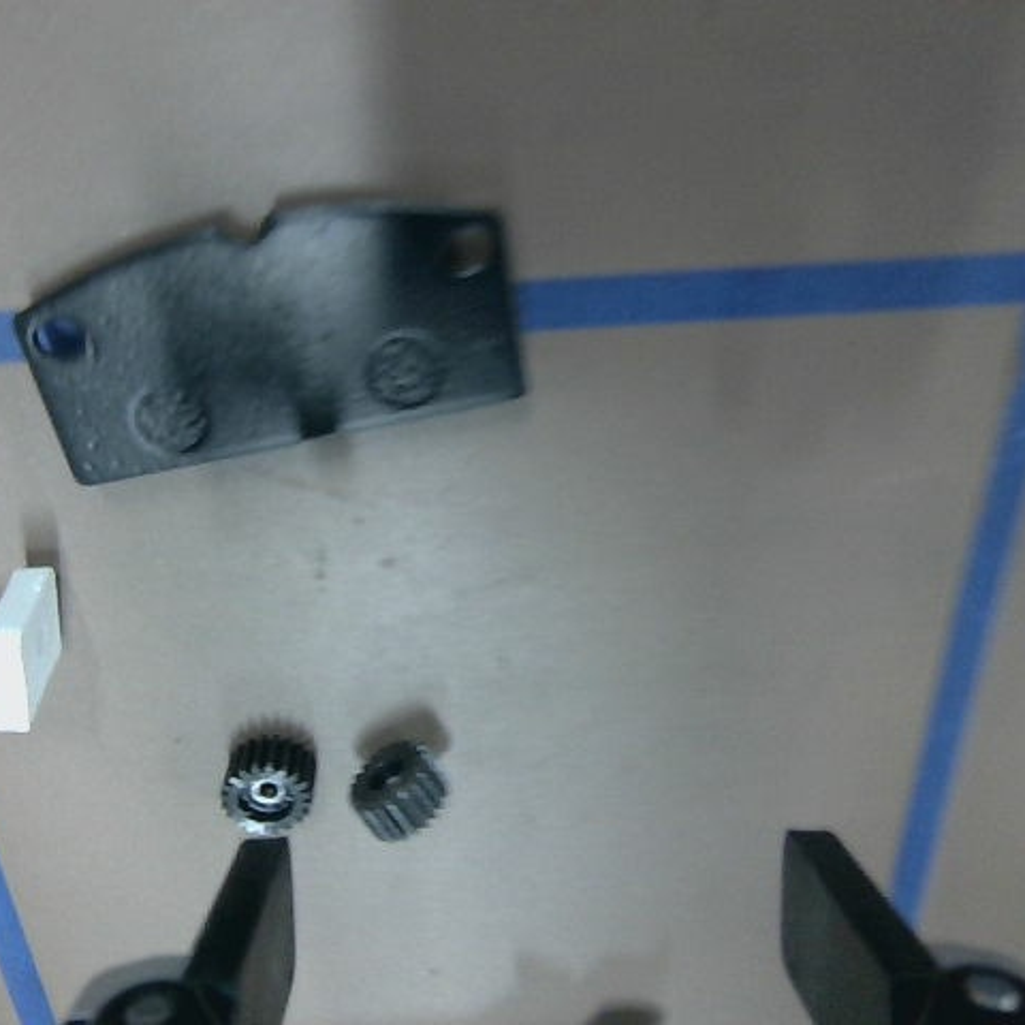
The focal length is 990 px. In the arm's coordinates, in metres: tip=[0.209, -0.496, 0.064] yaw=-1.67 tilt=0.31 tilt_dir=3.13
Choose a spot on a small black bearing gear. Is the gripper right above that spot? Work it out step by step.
Small black bearing gear: at (400, 784)
Spot straight below the gripper: (502, 641)
Gap right in the picture ≈ -0.024 m
Gap up in the picture ≈ -0.032 m
Picture right, in the arm's axes = (cos(yaw), sin(yaw)) = (cos(-1.67), sin(-1.67)) = (-0.099, -0.995)
Picture up, in the arm's axes = (-sin(yaw), cos(yaw)) = (0.995, -0.099)
Move = gap right * picture right + gap up * picture up = -0.024 * (-0.099, -0.995) + (-0.032) * (0.995, -0.099) = (-0.029, 0.027) m
Goal = tip + move = (0.209, -0.496) + (-0.029, 0.027) = (0.180, -0.469) m
Distance to move = sqrt((-0.029)^2 + 0.027^2) = 0.040 m
Lined up (within 0.02 m)? 0.040 >= 0.02, so no
